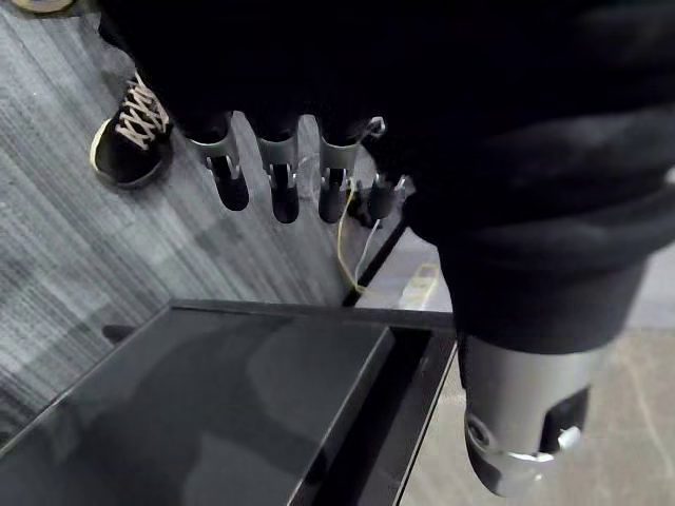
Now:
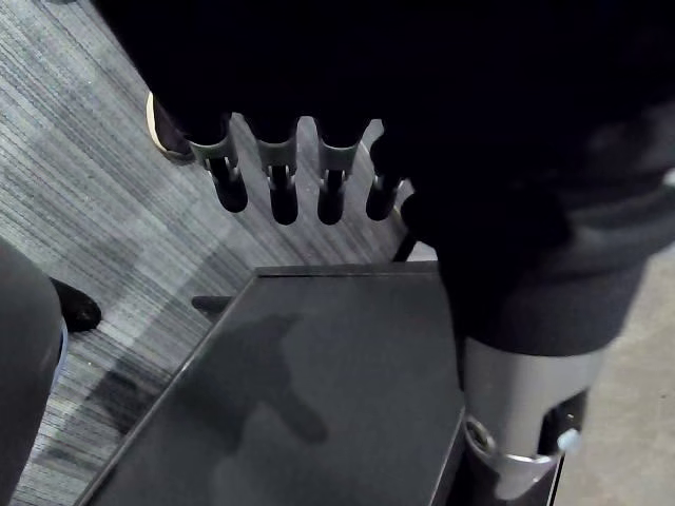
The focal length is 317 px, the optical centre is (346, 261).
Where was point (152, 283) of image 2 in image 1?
[59, 303]
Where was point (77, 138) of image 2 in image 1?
[8, 144]
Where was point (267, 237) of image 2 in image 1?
[204, 271]
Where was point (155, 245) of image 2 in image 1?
[72, 263]
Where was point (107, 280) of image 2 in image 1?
[4, 294]
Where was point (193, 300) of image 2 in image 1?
[105, 329]
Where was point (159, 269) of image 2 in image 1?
[71, 290]
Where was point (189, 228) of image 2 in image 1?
[116, 251]
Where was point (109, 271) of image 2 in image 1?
[10, 285]
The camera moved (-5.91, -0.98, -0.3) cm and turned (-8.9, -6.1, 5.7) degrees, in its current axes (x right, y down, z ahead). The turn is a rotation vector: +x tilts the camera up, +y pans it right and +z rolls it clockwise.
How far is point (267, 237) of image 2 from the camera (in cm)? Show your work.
Same point in image 1: (204, 271)
Lens distortion: small
Corrected for the turn = (204, 271) rotated by (8.9, 6.1, -5.7) degrees = (242, 234)
Parallax in x = 242 - 267 = -25 px
Pixels from centre = 242 - 346 = -104 px
Depth = (focal length × move right - pixels from centre × move ahead) / parallax = (317 × (-5.91) - (-104) × (-0.3)) / (-25) = (-1873.47 - 31.2) / (-25) = -1904.67 / (-25) = 76.2 cm
